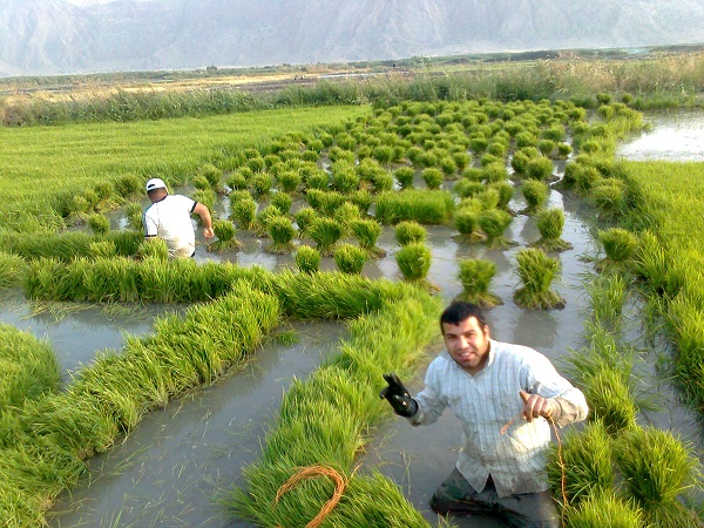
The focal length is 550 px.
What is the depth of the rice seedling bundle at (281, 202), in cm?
701.6
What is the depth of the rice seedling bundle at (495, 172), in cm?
771.9
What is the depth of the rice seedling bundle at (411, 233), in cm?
537.9
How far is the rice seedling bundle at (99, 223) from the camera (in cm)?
650.0
